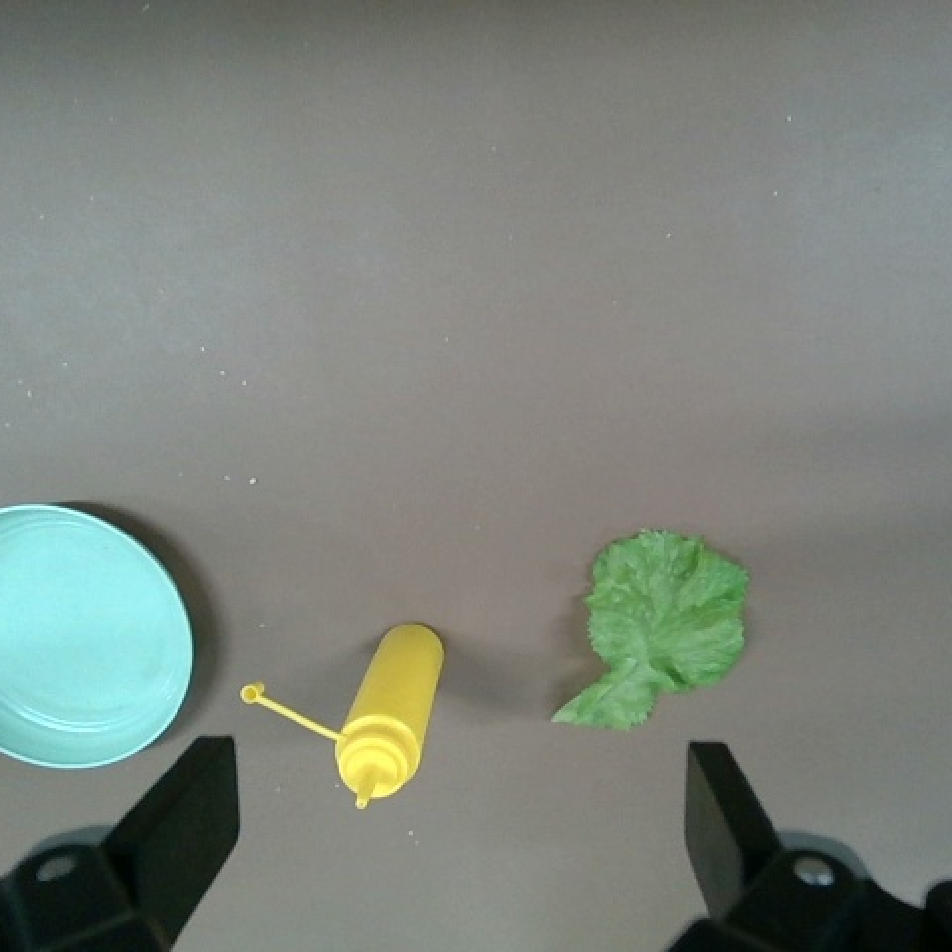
fingers to the yellow bottle how far
(in centimetres)
Answer: 27
The green lettuce leaf: still ahead of the fingertips after they advance 20 cm in the direction they face? Answer yes or no.
Answer: yes
What's the left-right separation from the fingertips to the green lettuce leaf? (in centimetres) Count right as positive.
Answer: 12
